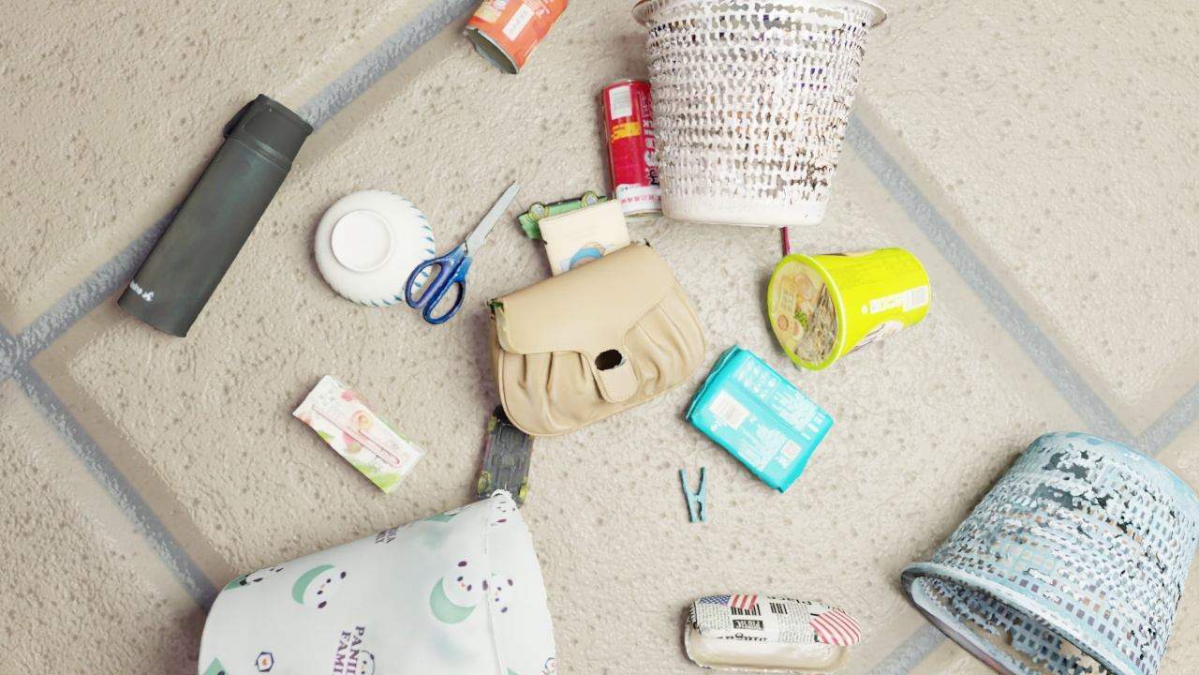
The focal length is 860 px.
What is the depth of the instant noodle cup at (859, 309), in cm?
82.3
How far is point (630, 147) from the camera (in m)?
0.83
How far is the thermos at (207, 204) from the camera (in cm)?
84.4
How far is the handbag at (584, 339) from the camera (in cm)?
80.6
